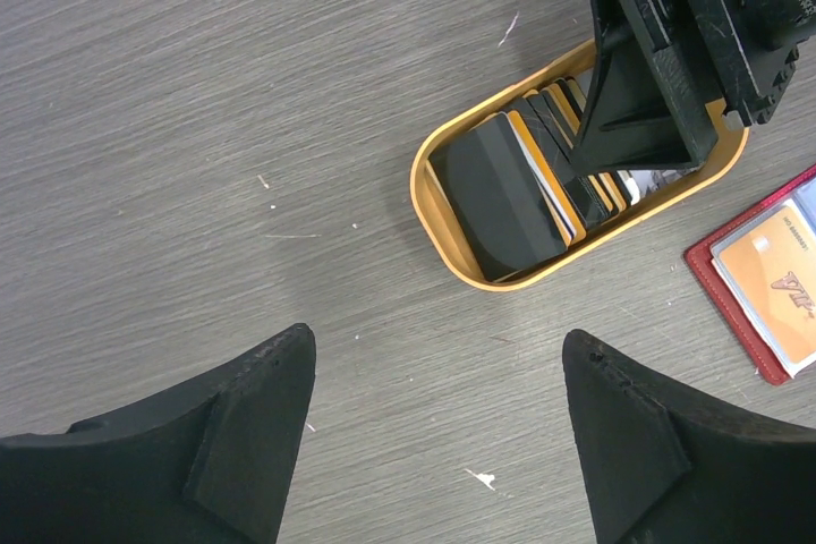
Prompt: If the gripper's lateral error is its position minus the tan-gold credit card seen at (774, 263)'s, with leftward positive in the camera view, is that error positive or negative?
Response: Positive.

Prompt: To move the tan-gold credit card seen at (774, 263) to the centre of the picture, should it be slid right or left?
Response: Left.

